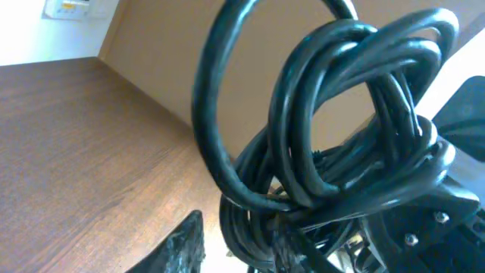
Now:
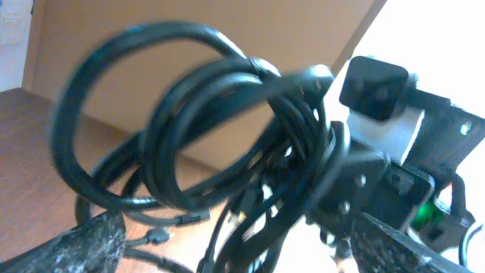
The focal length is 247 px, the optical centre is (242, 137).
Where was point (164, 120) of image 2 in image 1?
moved
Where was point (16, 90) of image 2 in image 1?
[92, 59]
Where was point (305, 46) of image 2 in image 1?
hidden
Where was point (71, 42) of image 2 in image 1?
[147, 23]
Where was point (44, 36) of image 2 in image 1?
[126, 14]
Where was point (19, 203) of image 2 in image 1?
[76, 156]
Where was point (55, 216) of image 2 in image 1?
[101, 175]
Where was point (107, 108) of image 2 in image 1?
[164, 89]
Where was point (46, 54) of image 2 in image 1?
[124, 30]
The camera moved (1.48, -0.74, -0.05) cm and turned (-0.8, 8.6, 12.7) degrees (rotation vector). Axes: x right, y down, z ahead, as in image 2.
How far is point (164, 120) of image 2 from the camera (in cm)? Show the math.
Match in image 1: it moved, so can't triangulate
Estimated depth ≈ 7.9 cm
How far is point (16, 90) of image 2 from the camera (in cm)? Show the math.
Match in image 1: (92, 59)
Lens distortion: small
Without the rotation = (92, 59) rotated by (0.8, -8.6, -12.7) degrees = (19, 89)
Shift in x = 19 - 16 = 3 px, too small to triangulate
Estimated depth ≈ 73.1 cm
